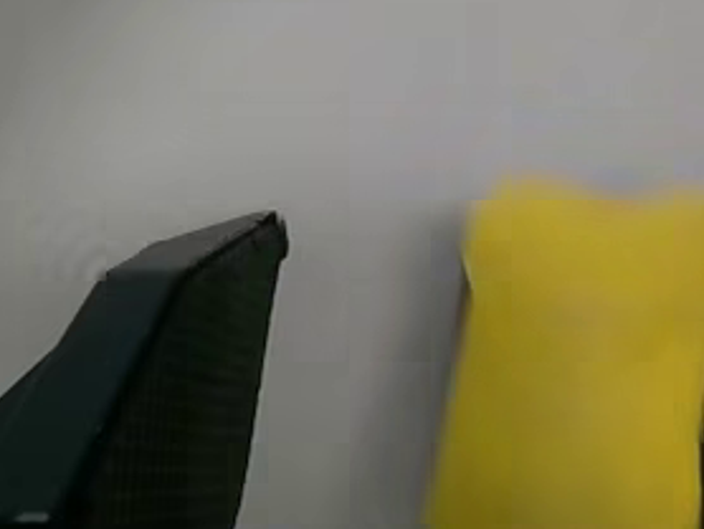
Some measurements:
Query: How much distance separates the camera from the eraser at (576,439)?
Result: 4.7 in
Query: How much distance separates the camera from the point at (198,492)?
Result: 3.2 in
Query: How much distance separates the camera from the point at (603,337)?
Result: 4.9 in
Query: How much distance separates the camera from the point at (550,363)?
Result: 4.9 in
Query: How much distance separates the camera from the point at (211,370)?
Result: 3.4 in
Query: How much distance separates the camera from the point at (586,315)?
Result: 4.9 in
